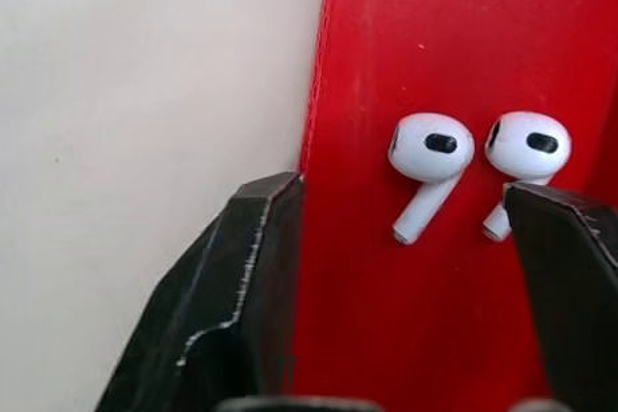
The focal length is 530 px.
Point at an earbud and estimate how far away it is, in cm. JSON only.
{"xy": [432, 148], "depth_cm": 11.4}
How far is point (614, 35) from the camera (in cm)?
12.4
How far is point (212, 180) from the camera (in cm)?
12.4
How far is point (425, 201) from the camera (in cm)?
12.2
